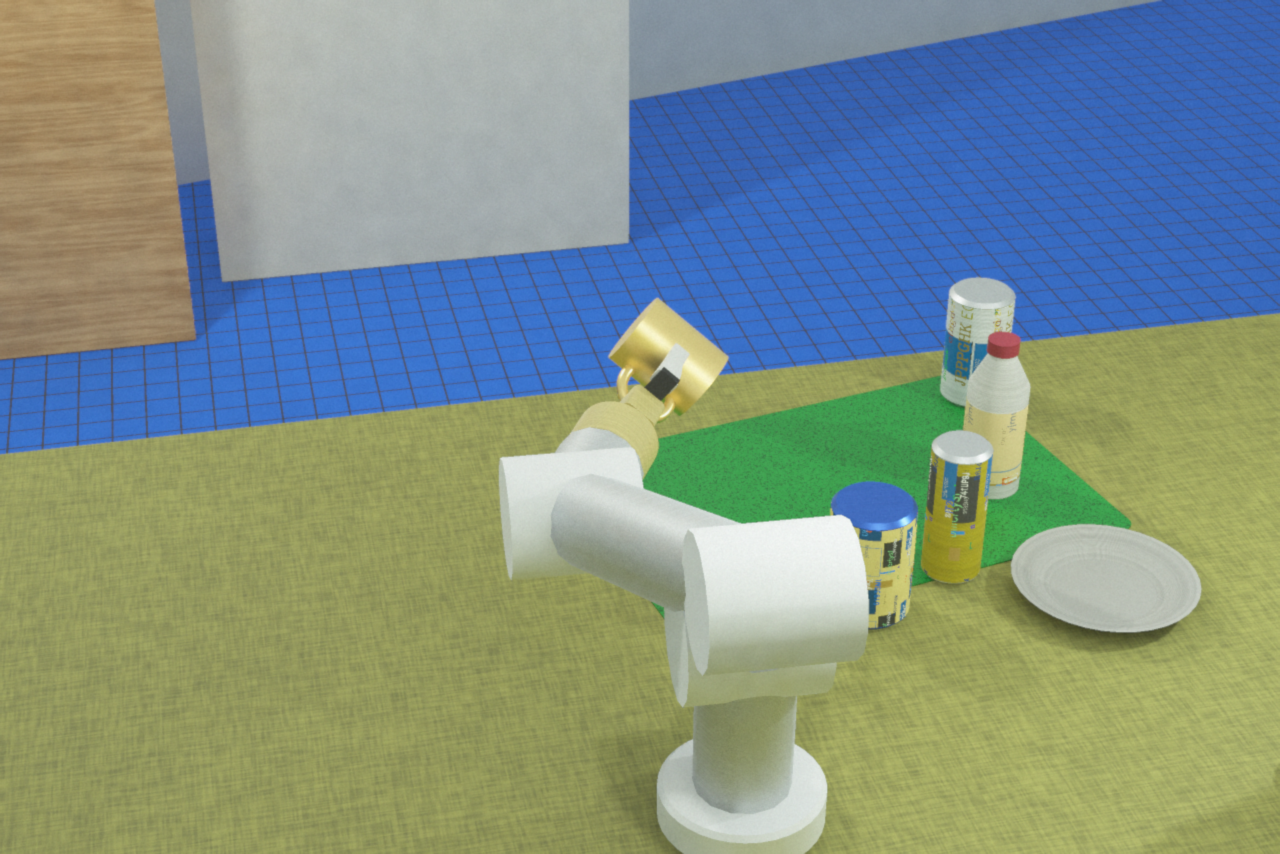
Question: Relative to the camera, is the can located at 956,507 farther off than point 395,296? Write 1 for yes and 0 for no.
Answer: 0

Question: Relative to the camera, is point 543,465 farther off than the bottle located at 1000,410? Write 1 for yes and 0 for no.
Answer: 0

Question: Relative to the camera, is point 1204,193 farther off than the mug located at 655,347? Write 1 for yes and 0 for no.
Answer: 1

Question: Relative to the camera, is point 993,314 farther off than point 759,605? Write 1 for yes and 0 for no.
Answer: 1

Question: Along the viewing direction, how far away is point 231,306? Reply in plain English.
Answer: I'd say 3.59 m.

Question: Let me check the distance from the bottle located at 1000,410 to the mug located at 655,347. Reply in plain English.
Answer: 0.34 m or so.

